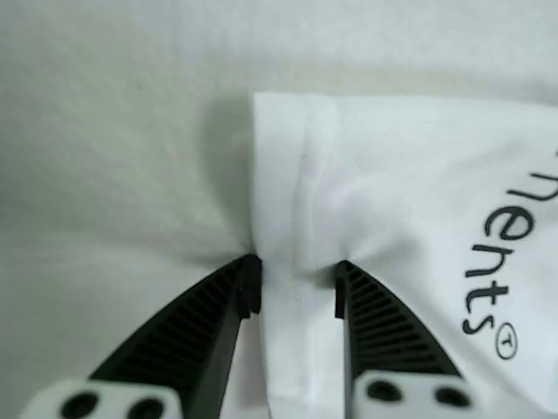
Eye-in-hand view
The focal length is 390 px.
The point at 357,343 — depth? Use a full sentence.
The camera's distance to the point at 357,343 comes out to 9.1 cm.
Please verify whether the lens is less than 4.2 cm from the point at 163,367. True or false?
False.
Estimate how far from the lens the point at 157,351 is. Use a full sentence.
The camera sees the point at 157,351 at a depth of 8.9 cm.
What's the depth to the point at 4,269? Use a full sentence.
The point at 4,269 has a depth from the camera of 11.7 cm.
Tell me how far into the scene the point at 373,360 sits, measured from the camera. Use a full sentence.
From where the picture was taken, the point at 373,360 is about 8.6 cm away.
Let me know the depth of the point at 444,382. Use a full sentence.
The picture puts the point at 444,382 at a depth of 7.9 cm.
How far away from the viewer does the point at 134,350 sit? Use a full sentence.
From the lens, the point at 134,350 is about 8.9 cm away.
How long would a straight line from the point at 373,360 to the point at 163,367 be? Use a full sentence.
The vector from the point at 373,360 to the point at 163,367 has a length of 4.5 cm.
